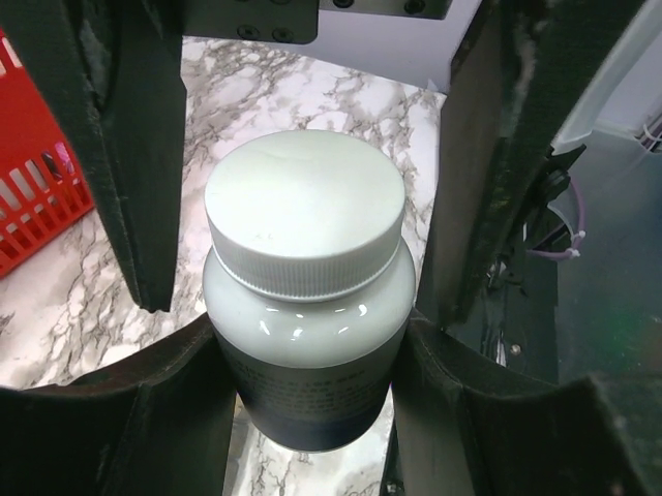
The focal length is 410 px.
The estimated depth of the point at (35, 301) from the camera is 39.4 cm.
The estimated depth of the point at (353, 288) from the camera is 7.6 cm.
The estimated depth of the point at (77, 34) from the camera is 6.5 cm.
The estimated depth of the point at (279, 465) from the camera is 34.2 cm.
